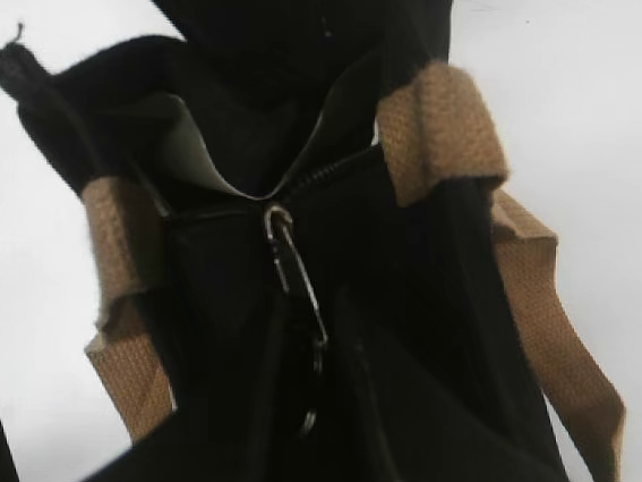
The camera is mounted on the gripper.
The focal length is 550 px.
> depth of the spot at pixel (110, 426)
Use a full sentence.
From the viewpoint of this photo, the spot at pixel (110, 426) is 12.6 in away.
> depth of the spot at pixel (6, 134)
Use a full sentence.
From the viewpoint of this photo, the spot at pixel (6, 134) is 13.5 in away.
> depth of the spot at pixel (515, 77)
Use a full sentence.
From the viewpoint of this photo, the spot at pixel (515, 77) is 13.7 in away.
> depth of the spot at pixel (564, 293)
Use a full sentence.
From the viewpoint of this photo, the spot at pixel (564, 293) is 12.9 in away.
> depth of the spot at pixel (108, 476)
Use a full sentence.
From the viewpoint of this photo, the spot at pixel (108, 476) is 2.4 in away.
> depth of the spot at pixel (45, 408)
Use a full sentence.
From the viewpoint of this photo, the spot at pixel (45, 408) is 12.7 in away.
